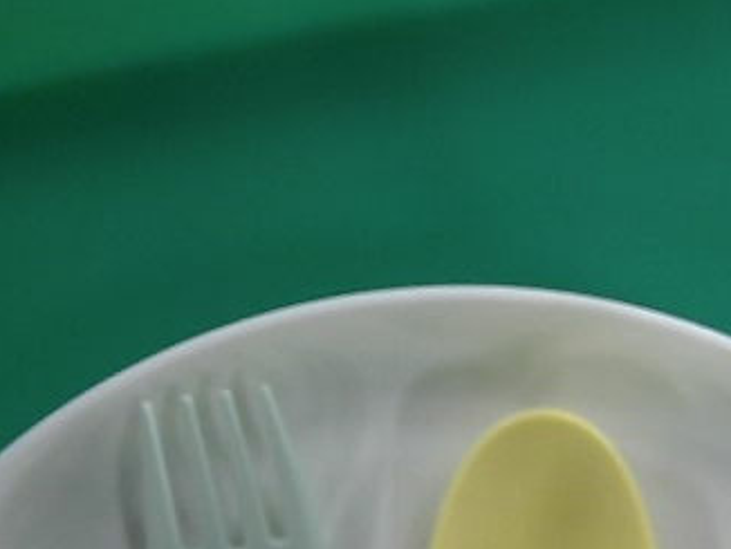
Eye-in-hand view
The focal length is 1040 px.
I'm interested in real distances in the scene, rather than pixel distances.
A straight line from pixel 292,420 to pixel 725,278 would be 7 centimetres long.
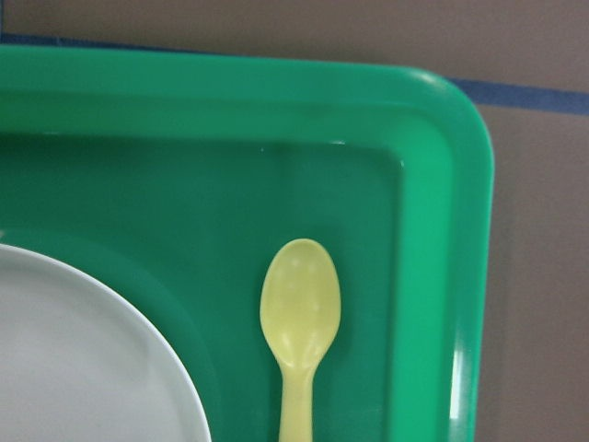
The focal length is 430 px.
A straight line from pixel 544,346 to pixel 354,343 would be 9 centimetres long.
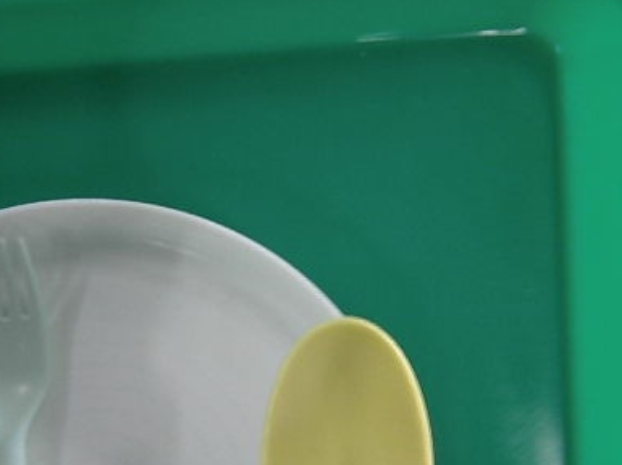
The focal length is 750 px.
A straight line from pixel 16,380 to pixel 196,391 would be 5 centimetres long.
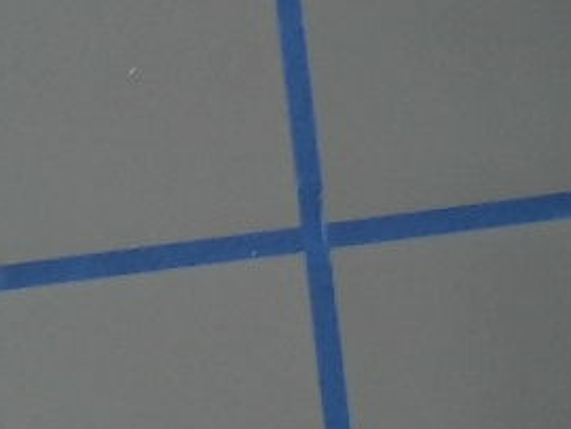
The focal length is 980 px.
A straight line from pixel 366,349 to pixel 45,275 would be 14 centimetres long.
